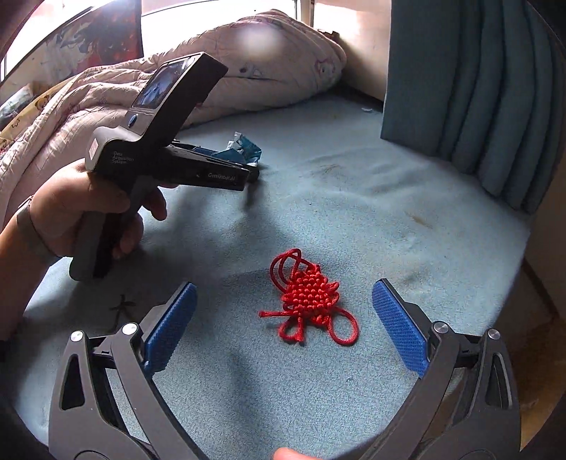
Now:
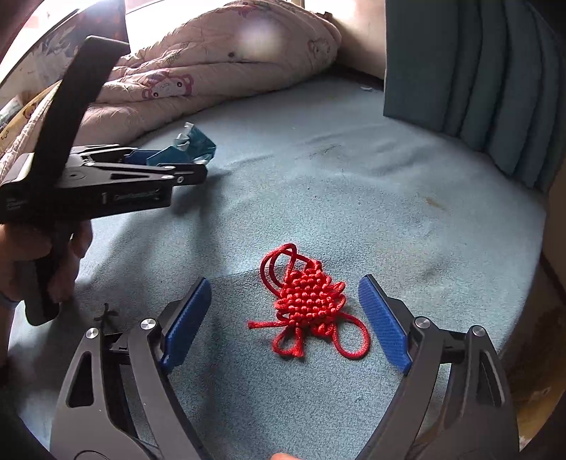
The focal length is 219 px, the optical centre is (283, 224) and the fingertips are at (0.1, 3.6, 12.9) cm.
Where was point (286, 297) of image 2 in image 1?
[292, 292]
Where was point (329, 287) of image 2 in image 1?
[326, 286]
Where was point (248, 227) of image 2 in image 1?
[257, 234]
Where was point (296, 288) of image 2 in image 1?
[300, 285]
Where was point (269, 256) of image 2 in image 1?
[277, 258]
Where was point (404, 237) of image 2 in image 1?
[390, 249]
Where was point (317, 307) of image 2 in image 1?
[316, 301]
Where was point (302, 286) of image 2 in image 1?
[304, 284]
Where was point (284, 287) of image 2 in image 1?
[289, 284]
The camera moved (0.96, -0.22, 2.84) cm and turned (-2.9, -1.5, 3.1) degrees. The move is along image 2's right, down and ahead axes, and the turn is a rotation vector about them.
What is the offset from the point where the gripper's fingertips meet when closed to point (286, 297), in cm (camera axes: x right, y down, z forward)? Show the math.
In image 1: (292, 292)
Lens distortion: small
Corrected for the turn = (292, 292) rotated by (2.9, 1.5, -3.1) degrees = (301, 279)
Disparity in y = 279 − 297 = -18 px
Pixels from centre = 279 − 224 = 55 px
Depth = (focal length × move down − pixels from centre × move ahead) / disparity = (219 × (-0.22) − 55 × 2.84) / (-18) = (-48.18 − 156.2) / (-18) = -204.38 / (-18) = 11.4 cm
Right of the camera = (x − centre x) × depth / focal length = (286 − 283) × 11.4 / 219 = 0.2 cm
Down from the camera = (y − centre y) × depth / focal length = (297 − 224) × 11.4 / 219 = 3.8 cm
Offset = (right, down, depth) − fingertips = (0.2, 3.8, 11.4) − (0.1, 3.6, 12.9) = (0.1, 0.2, -1.5) cm
Between the fingers? yes
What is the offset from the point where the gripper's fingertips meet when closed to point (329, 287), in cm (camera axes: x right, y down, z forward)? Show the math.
In image 1: (326, 286)
Lens distortion: small
Corrected for the turn = (326, 286) rotated by (2.9, 1.5, -3.1) degrees = (334, 272)
Disparity in y = 272 − 287 = -15 px
Pixels from centre = 272 − 224 = 48 px
Depth = (focal length × move down − pixels from centre × move ahead) / disparity = (219 × (-0.22) − 48 × 2.84) / (-15) = (-48.18 − 136.32) / (-15) = -184.5 / (-15) = 12.3 cm
Right of the camera ≈ 2.7 cm
Down from the camera ≈ 3.7 cm
Offset = (right, down, depth) − fingertips = (2.7, 3.7, 12.3) − (0.1, 3.6, 12.9) = (2.6, 0.1, -0.6) cm
Between the fingers? maybe
